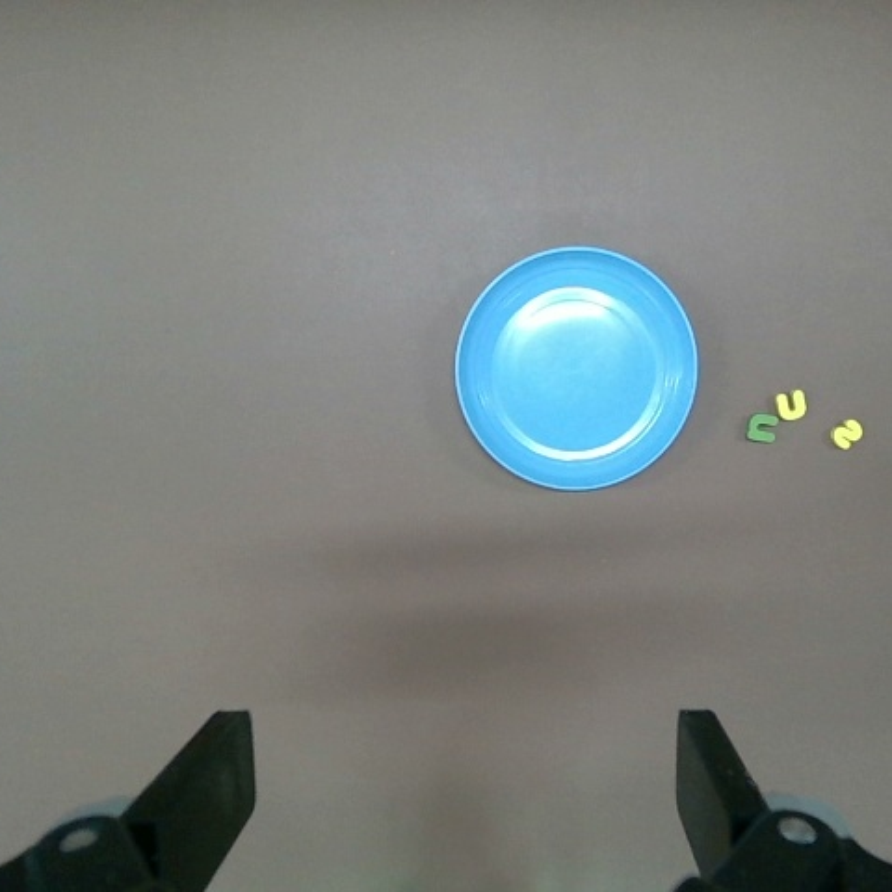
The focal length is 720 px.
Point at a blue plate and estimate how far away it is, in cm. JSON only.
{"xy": [575, 370], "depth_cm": 60.4}
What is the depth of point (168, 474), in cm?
61.8
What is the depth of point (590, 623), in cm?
64.1
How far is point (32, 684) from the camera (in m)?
0.643
